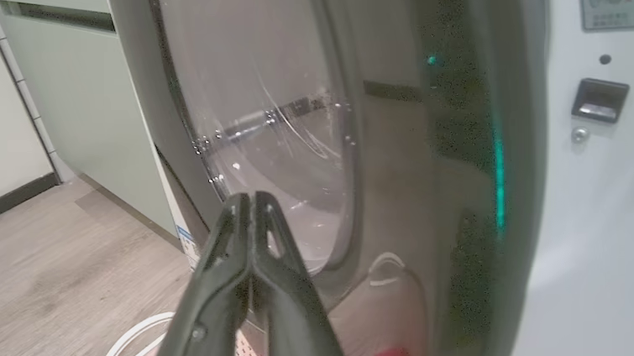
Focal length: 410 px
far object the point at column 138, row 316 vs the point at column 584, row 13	The point at column 138, row 316
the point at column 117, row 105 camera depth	0.651 meters
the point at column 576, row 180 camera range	0.282 meters
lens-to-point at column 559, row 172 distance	0.286 meters
